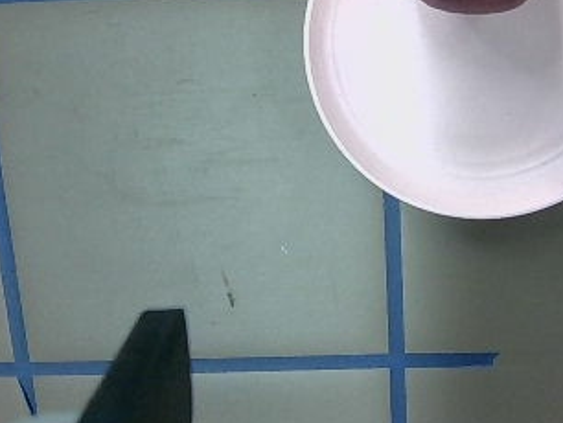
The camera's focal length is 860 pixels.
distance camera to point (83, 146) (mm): 528
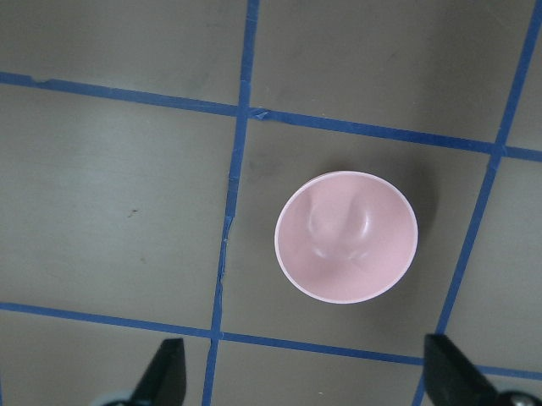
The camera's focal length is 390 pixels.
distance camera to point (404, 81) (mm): 342
